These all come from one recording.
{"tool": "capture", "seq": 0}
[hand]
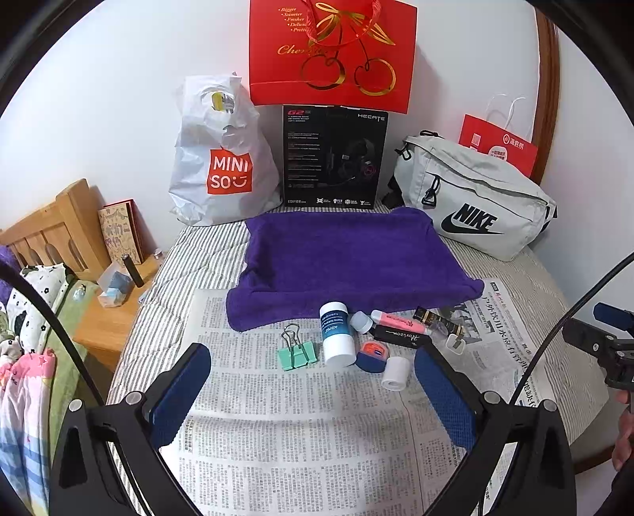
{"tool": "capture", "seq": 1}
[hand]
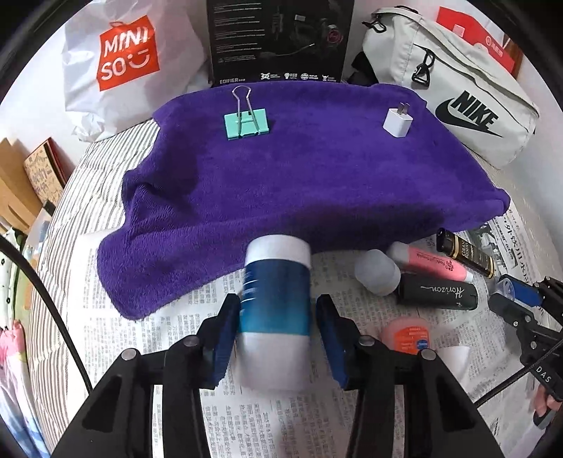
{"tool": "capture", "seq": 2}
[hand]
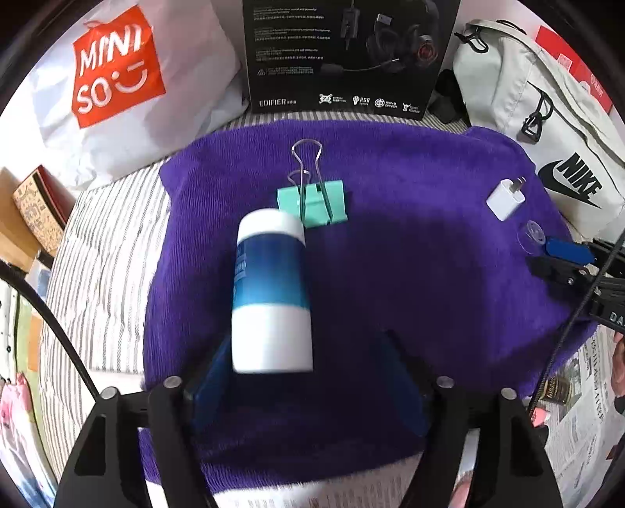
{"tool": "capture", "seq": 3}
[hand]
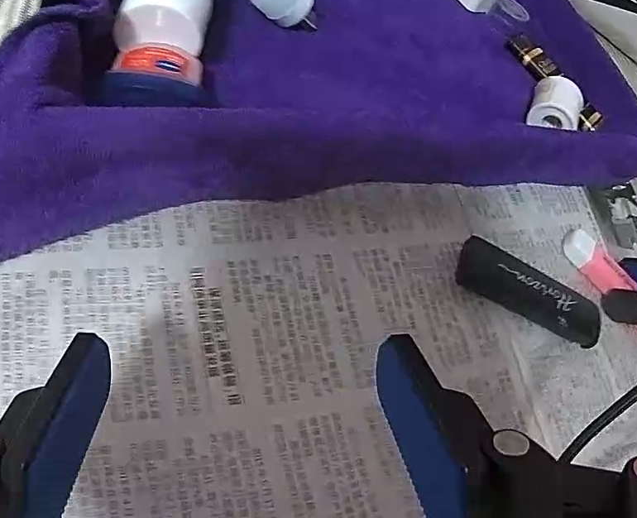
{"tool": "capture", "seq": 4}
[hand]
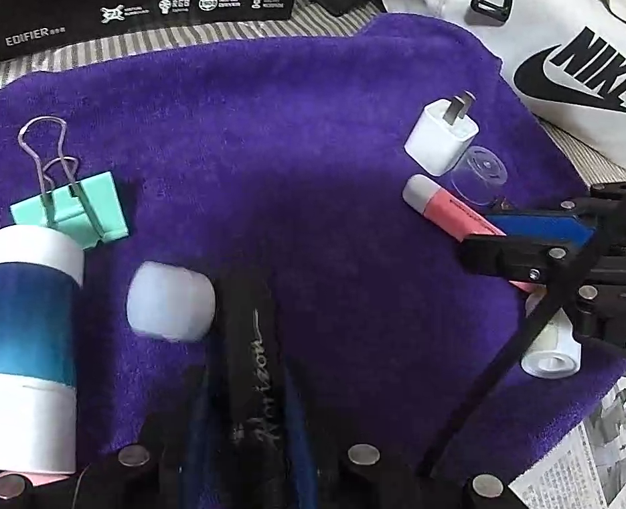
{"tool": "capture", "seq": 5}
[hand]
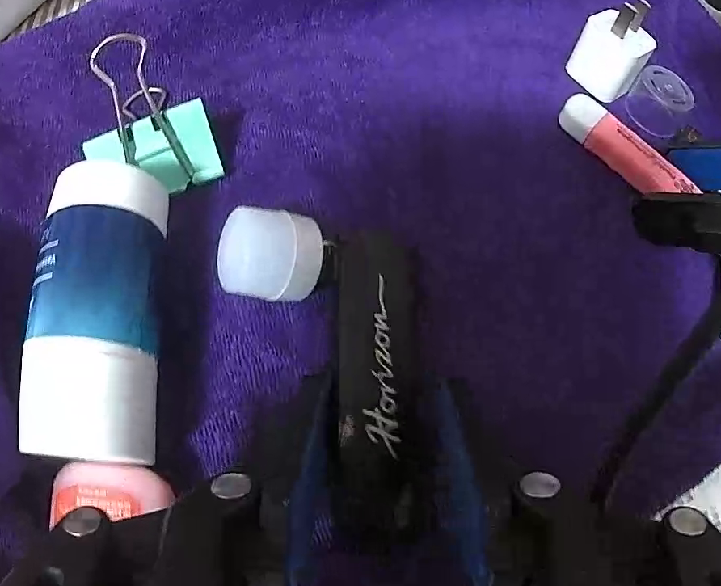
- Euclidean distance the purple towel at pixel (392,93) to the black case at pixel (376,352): 101 mm.
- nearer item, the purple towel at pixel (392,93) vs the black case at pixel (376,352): The black case.
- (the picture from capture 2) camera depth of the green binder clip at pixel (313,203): 143 mm.
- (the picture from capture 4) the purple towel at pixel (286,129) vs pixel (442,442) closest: Pixel (442,442).
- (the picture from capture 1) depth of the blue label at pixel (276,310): 92 mm.
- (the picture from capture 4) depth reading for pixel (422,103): 237 mm.
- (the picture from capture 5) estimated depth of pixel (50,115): 148 mm.
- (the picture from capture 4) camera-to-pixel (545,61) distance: 238 mm.
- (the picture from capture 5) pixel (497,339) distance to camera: 139 mm.
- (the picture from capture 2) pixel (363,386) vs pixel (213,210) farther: Pixel (213,210).
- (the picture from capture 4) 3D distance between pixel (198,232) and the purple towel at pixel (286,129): 75 mm.
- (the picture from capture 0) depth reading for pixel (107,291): 506 mm.
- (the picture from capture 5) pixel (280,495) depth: 76 mm.
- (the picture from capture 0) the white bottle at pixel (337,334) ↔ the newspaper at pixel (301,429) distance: 114 mm.
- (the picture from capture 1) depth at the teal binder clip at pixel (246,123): 188 mm.
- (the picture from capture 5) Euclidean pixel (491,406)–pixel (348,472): 45 mm.
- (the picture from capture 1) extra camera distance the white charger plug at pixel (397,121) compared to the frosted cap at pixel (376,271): 82 mm.
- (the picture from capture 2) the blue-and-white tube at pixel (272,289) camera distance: 97 mm.
